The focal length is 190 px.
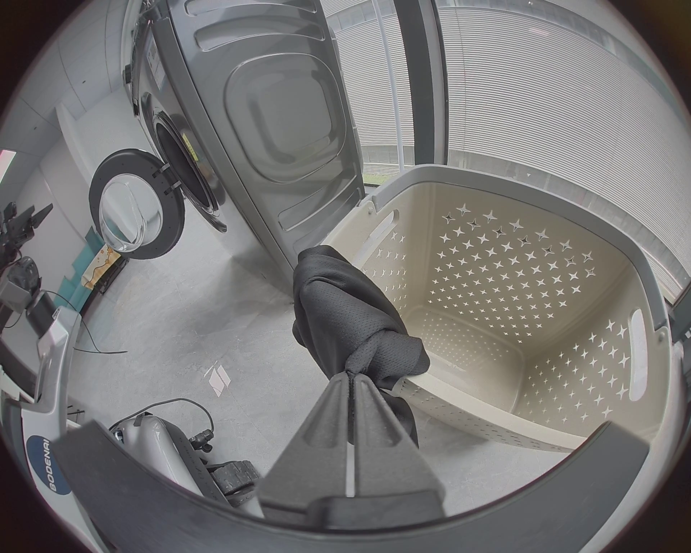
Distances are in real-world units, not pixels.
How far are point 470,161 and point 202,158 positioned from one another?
0.785m

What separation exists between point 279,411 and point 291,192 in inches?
20.24

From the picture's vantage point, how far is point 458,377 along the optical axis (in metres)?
0.349

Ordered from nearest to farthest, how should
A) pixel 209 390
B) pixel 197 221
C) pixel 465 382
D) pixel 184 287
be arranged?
pixel 465 382
pixel 209 390
pixel 184 287
pixel 197 221

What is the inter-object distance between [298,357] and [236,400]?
22.5 centimetres

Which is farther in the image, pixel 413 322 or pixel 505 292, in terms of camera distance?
pixel 413 322

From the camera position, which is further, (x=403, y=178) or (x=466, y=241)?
(x=466, y=241)

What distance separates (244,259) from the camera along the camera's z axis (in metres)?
0.626

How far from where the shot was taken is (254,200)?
312mm

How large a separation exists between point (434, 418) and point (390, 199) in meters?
0.420

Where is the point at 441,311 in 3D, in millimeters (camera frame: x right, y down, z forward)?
(243, 93, 446)

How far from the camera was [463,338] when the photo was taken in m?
0.395

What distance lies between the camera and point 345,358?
0.314ft

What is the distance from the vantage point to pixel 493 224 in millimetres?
227

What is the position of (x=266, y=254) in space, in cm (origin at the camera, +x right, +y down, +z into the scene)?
(-17.9, -4.7, 39.9)

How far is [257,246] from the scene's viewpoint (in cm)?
39.0

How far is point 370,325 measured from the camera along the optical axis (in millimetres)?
101
